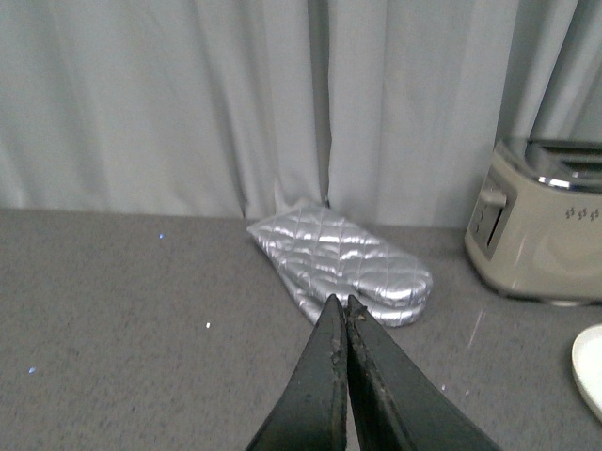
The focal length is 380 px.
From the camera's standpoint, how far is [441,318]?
0.484 metres

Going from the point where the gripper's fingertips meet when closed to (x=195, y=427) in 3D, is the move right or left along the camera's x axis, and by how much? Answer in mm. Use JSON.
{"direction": "left", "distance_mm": 110}

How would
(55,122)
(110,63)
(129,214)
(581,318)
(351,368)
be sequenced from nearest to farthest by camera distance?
(351,368)
(581,318)
(110,63)
(55,122)
(129,214)

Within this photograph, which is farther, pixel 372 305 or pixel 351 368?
pixel 372 305

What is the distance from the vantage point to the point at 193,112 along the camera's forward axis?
0.576 metres

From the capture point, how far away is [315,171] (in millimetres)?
623

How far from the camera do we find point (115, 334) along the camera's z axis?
1.463 ft

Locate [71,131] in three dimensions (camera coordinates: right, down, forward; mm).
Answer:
(-370, -162, 602)

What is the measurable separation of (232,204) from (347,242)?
226mm

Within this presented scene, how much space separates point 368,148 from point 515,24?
0.833 feet

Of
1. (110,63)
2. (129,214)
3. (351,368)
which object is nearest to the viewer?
(351,368)

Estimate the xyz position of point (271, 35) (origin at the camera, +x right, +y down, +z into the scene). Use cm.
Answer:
(-3.9, -26.1, 49.6)

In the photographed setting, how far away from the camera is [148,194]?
665 millimetres

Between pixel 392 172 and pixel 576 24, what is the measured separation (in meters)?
0.307

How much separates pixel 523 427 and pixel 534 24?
50.0cm

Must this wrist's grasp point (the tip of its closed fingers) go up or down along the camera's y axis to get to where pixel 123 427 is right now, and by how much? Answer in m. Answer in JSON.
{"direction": "down", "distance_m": 0.166}

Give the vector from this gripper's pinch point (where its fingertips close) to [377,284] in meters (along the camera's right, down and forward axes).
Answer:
(0.087, 0.049, 0.371)

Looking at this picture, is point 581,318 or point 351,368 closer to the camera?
point 351,368

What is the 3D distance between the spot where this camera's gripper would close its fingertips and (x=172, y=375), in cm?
36.0

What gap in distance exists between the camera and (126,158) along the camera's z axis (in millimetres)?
626

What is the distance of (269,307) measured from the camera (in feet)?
1.619

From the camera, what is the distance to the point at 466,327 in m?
0.472

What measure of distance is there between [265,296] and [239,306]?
0.039m

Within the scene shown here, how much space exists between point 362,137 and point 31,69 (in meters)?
0.504

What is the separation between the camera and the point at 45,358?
414mm

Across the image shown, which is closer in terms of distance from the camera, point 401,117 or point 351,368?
point 351,368

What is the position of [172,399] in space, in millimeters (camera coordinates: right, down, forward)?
(-129, 170, 376)
